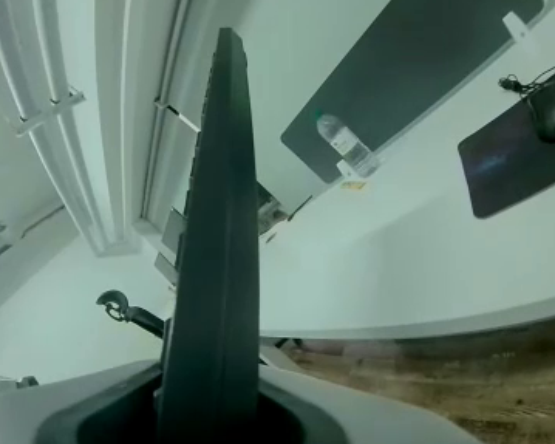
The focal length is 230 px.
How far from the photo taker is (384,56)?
1.744 ft

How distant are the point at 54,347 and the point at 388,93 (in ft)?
10.670

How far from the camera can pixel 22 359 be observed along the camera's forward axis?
1.269 m

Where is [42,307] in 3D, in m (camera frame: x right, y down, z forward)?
(-2.513, 0.922, 1.602)

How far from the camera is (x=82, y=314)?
1829 mm

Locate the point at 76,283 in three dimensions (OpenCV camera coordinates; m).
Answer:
(-2.201, 0.677, 1.905)

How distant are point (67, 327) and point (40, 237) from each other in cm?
124.1

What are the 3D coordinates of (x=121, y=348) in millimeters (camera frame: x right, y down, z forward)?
(-1627, 1399, 1926)

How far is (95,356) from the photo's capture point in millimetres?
1749

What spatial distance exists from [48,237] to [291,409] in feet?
11.156

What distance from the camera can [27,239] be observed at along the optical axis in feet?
5.931

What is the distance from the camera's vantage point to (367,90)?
61.0cm

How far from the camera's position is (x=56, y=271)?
5.974ft

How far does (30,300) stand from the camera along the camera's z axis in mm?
1539

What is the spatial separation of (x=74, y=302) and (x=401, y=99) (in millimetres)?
3038

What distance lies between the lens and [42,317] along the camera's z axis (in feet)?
5.128
